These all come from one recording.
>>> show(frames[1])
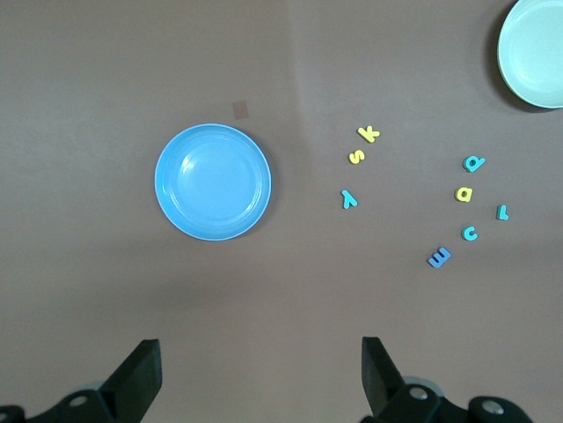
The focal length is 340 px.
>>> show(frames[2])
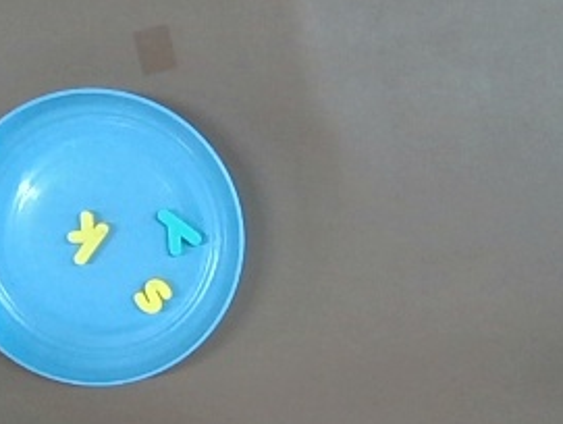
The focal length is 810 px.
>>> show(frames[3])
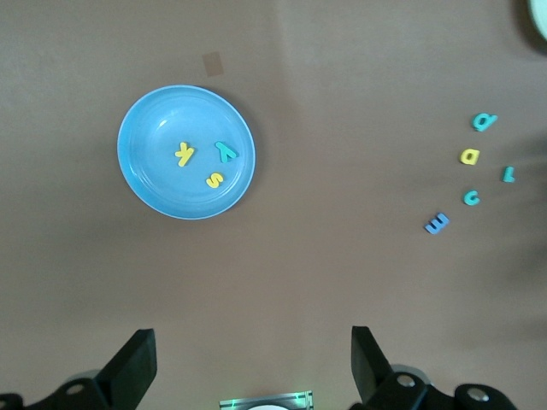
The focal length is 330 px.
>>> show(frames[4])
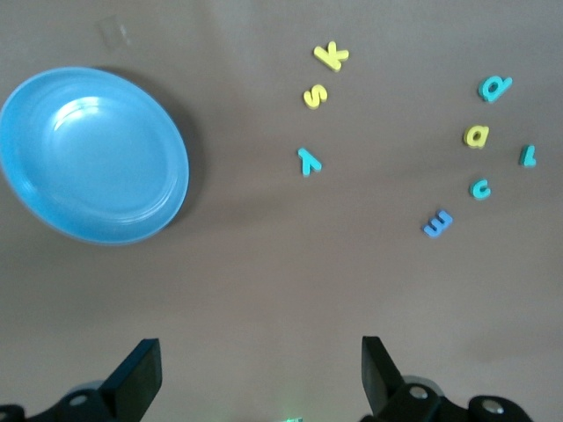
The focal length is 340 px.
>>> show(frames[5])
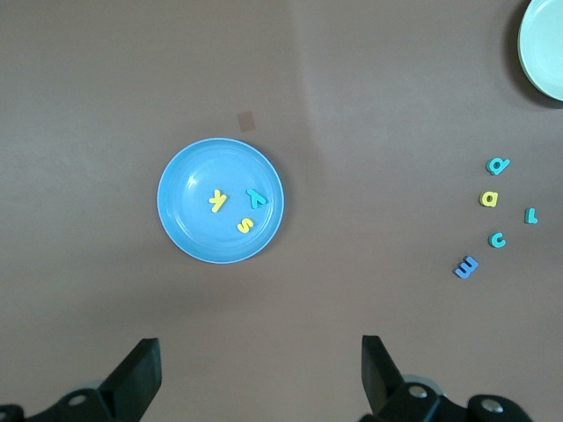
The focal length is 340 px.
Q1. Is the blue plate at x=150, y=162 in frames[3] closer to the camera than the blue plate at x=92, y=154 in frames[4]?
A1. No

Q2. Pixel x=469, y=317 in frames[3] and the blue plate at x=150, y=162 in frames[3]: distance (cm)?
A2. 65.0cm

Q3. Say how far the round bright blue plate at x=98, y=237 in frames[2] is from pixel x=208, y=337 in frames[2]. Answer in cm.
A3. 10.3cm

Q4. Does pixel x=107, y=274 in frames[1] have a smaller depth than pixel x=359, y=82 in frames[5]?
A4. No

